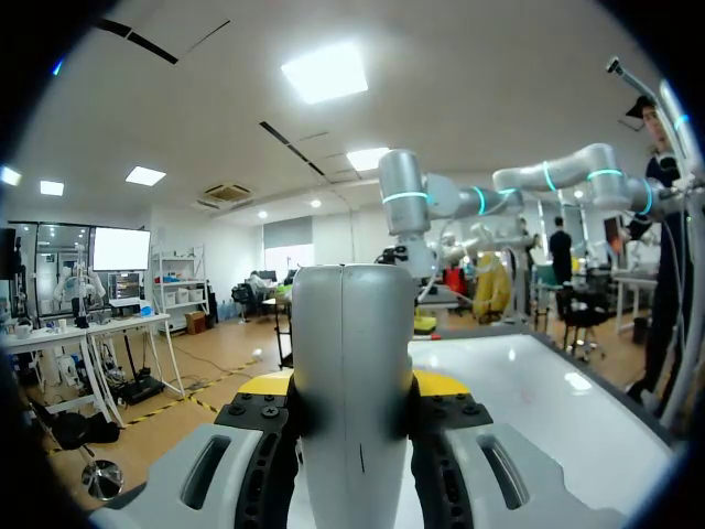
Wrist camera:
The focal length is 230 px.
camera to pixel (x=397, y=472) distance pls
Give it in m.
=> 0.07m
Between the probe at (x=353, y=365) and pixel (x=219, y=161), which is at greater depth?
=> pixel (x=219, y=161)
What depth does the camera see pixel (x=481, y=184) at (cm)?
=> 384cm
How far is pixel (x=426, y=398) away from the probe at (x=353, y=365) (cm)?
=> 3cm
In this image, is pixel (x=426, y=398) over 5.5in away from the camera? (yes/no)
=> no
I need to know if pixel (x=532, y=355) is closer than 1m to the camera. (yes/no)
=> yes
